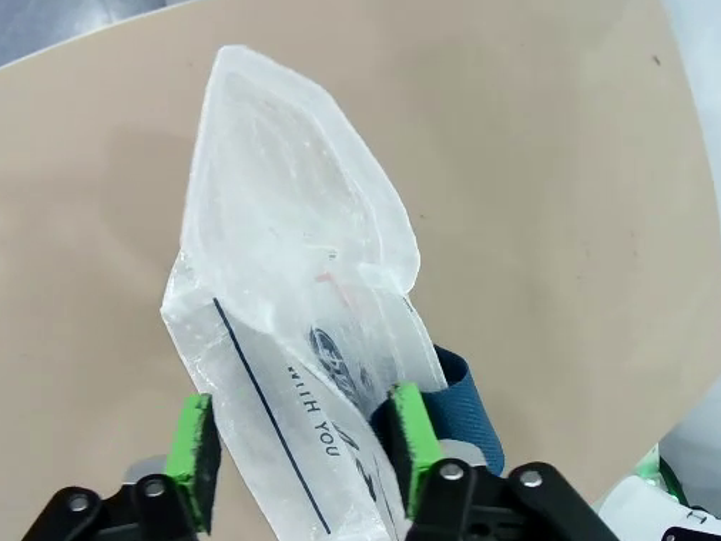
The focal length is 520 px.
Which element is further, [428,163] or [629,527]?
[629,527]

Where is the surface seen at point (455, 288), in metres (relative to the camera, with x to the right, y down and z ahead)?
(0.076, 0.014, 0.410)

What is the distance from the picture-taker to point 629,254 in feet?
1.644

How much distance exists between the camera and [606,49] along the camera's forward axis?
47.7cm

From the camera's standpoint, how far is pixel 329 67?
14.05 inches

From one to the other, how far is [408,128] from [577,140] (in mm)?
190

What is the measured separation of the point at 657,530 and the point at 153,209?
2.622 ft

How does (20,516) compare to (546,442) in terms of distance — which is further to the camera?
(546,442)

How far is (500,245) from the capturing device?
1.399 ft

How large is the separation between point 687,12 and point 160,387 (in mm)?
1300

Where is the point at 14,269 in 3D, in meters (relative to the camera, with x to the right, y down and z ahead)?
(-0.222, -0.001, 0.282)

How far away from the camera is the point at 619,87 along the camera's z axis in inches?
19.15

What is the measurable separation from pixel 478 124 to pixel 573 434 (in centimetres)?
32.1

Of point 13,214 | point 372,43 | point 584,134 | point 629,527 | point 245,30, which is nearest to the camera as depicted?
point 13,214

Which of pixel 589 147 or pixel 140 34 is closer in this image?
pixel 140 34

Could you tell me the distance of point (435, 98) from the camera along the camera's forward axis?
393 mm

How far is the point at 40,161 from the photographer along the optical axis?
0.932ft

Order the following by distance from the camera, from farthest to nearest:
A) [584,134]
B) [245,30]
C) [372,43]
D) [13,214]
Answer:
1. [584,134]
2. [372,43]
3. [245,30]
4. [13,214]

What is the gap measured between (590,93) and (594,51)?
0.050 meters

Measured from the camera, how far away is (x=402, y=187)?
385mm

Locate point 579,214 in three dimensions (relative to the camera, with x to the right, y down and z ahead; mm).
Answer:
(210, -54, 464)

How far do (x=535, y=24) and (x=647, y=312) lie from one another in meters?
0.331

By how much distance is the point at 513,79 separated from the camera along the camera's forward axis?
0.425 meters
